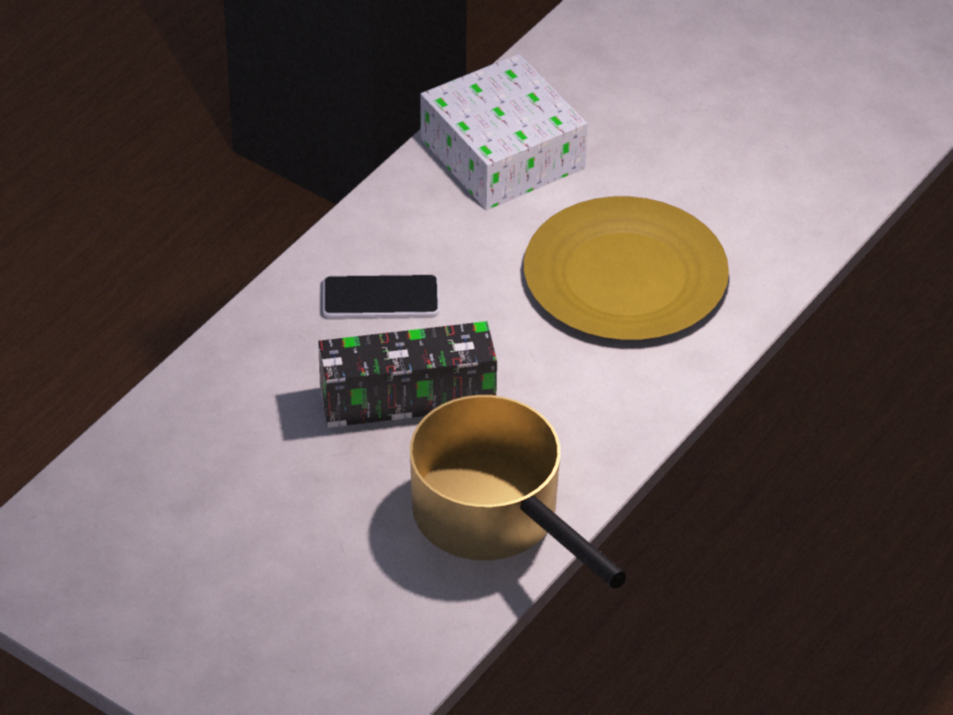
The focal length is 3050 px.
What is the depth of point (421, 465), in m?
3.501
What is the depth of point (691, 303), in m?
3.716
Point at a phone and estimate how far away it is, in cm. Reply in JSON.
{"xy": [381, 296], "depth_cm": 372.2}
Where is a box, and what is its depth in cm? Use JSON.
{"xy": [404, 371], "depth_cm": 353.4}
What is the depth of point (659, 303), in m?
3.725
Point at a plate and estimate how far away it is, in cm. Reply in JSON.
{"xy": [625, 267], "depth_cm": 376.8}
